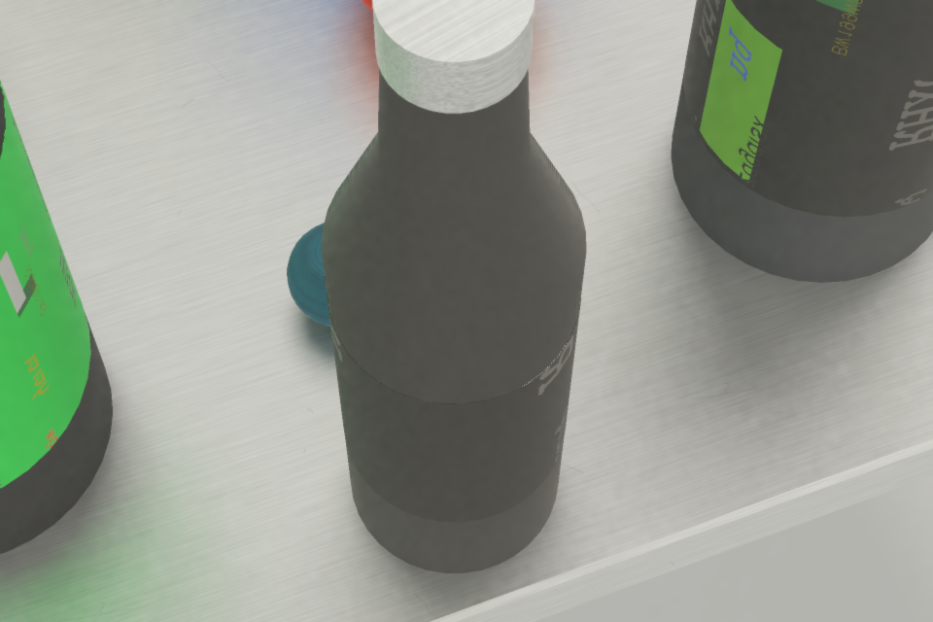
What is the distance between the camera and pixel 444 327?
1.401 feet

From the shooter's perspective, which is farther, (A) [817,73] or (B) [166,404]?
(B) [166,404]

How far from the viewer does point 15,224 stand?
1.493 feet

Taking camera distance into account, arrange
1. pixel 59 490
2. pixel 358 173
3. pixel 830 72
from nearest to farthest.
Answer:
pixel 358 173, pixel 830 72, pixel 59 490

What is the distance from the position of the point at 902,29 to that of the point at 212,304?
225mm

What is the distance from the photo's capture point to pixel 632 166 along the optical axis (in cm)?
61.8

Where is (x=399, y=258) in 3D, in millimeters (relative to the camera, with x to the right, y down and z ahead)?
(-14, -11, 417)

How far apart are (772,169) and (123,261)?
197mm

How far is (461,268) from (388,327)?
2.6 centimetres

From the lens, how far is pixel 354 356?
0.457 meters

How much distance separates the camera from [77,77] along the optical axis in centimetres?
63.2

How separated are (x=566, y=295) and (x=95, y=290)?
0.208 meters

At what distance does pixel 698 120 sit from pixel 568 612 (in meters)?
0.830

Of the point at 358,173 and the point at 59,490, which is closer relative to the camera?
the point at 358,173

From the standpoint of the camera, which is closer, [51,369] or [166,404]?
[51,369]

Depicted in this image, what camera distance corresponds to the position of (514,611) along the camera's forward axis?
22.21 inches

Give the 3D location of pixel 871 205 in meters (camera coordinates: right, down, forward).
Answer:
(0.114, -0.030, 0.559)

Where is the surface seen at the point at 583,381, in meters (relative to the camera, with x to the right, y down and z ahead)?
(0.035, 0.021, 0.584)

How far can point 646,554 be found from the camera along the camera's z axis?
22.19 inches

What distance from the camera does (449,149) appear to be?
385mm

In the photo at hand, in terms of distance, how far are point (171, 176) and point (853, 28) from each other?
229mm

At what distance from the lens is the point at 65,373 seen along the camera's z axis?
51.8 cm

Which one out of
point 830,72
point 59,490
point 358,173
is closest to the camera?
point 358,173
